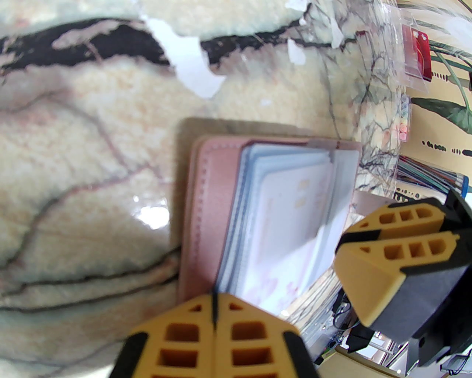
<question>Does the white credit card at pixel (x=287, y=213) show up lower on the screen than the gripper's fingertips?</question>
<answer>no</answer>
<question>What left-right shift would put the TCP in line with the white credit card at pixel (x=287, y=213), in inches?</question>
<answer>1.4 inches right</answer>
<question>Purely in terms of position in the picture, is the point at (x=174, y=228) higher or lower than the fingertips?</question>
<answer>higher</answer>
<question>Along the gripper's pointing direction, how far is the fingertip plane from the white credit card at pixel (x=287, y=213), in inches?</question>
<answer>0.7 inches</answer>
